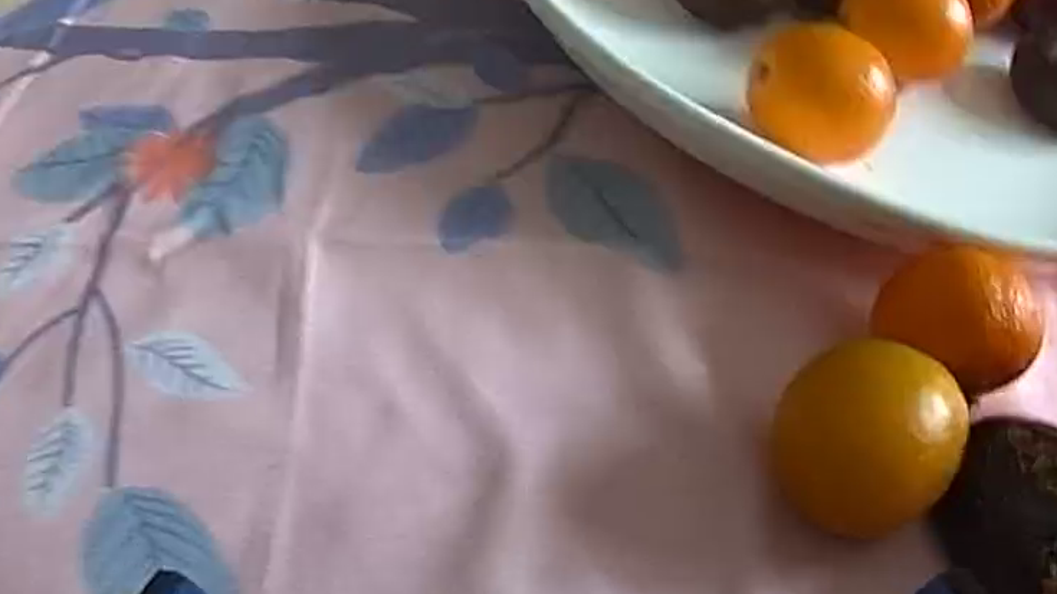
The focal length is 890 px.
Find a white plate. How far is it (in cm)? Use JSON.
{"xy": [959, 164], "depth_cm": 22.6}
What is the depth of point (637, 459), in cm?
16.8
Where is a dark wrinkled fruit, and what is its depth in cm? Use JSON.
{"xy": [1031, 515], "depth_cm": 14.7}
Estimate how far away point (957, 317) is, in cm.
16.3
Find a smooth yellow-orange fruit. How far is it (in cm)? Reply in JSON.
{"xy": [872, 423], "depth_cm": 14.6}
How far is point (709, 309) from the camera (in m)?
0.191
